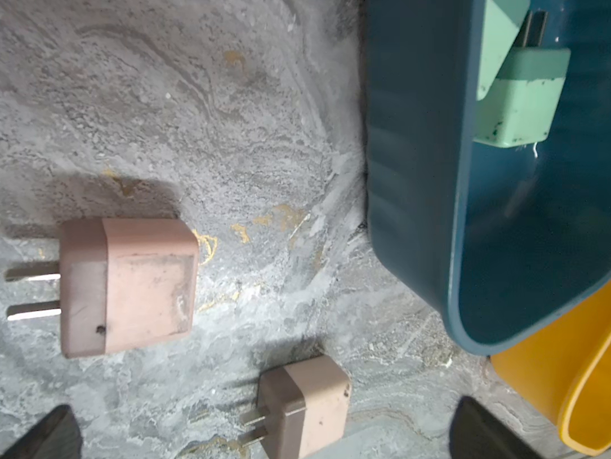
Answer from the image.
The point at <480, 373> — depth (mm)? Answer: 339 millimeters
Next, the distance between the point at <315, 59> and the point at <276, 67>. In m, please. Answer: 0.019 meters
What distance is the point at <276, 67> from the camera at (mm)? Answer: 151 millimeters
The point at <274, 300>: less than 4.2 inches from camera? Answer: No
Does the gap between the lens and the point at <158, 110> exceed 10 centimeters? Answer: Yes
